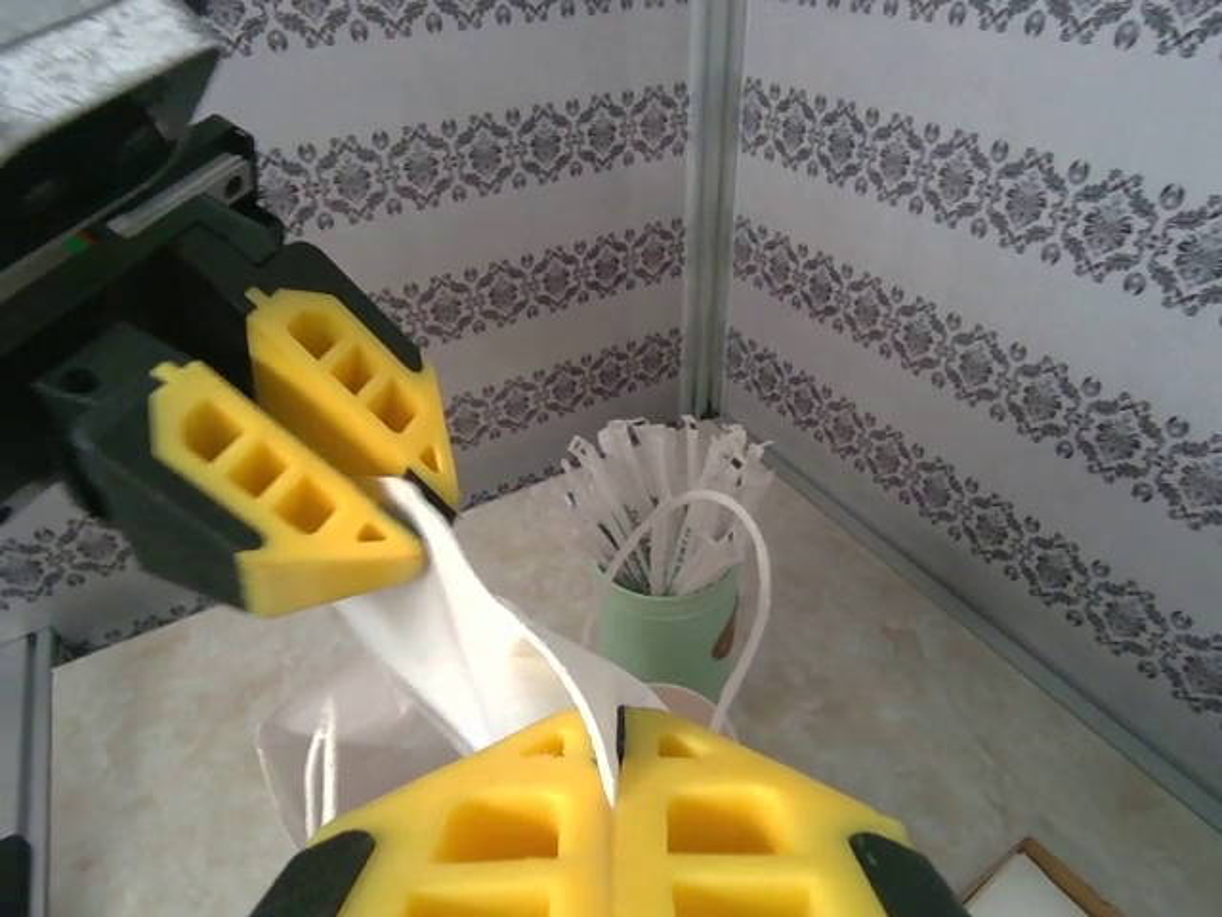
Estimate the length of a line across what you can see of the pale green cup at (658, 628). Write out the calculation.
True size ~ 9.8 cm
Endpoints: (598, 623), (733, 635)
Size in the image = sqrt((733 - 598)**2 + (635 - 623)**2) = 136 px
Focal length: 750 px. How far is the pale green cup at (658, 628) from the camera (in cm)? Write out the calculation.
Distance from the camera = focal length * true size / size in the image = 750 * 9.8 / 136 = 54.0 cm
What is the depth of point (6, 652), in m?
0.67
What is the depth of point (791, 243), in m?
0.75
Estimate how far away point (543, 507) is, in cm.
80.1
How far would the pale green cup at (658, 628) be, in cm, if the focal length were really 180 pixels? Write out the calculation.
Distance from the camera = focal length * true size / size in the image = 180 * 9.8 / 136 = 13.0 cm
